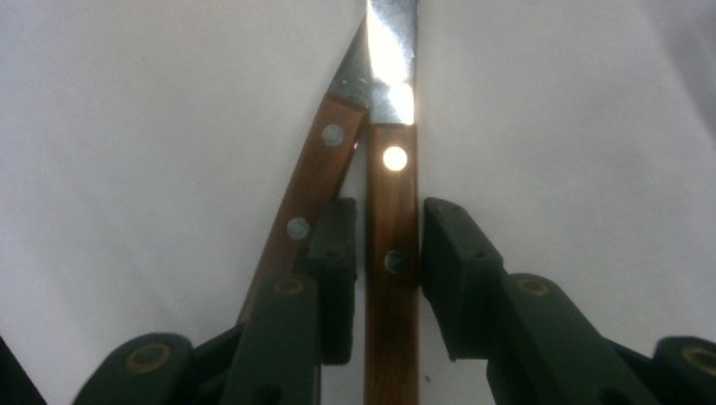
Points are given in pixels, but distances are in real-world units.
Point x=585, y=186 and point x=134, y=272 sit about 140 mm from each other.
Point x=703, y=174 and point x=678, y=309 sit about 42 mm from each other.
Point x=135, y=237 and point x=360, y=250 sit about 71 mm from each other.
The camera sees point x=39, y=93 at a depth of 109 mm.
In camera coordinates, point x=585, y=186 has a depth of 111 mm.
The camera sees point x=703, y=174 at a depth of 110 mm.
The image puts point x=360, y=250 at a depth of 93 mm.
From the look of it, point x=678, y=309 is 113 mm from the camera.
